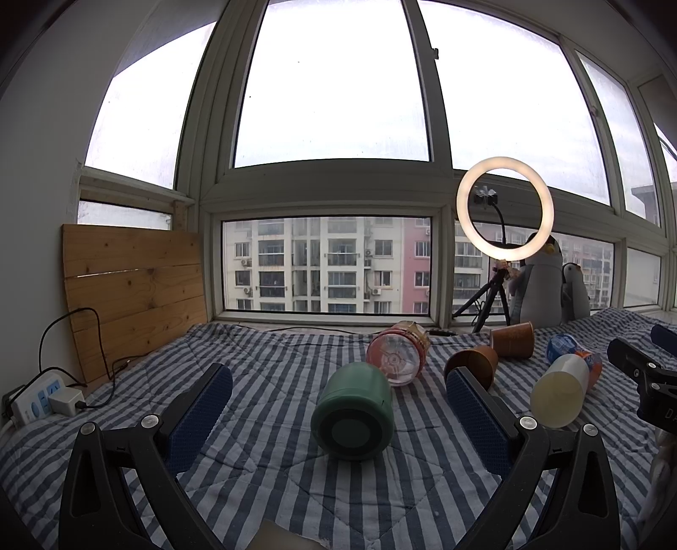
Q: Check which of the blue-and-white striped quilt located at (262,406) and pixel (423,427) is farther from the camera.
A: The blue-and-white striped quilt located at (262,406).
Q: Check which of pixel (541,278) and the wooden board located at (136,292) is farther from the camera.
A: Pixel (541,278).
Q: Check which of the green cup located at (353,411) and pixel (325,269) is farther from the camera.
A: Pixel (325,269).
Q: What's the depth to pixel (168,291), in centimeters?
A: 53.3 centimeters.
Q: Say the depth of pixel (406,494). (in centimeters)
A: 15.7 centimeters.
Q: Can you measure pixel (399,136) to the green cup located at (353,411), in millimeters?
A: 707 millimeters.
